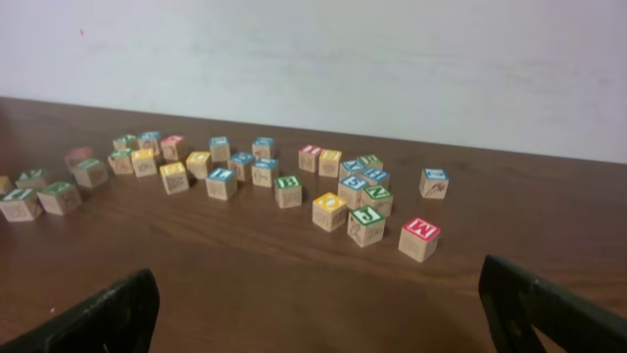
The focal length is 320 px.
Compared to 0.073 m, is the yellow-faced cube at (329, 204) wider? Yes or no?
no
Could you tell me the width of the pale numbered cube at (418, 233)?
about 0.039 m
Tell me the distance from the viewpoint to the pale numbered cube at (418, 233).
about 0.330 m
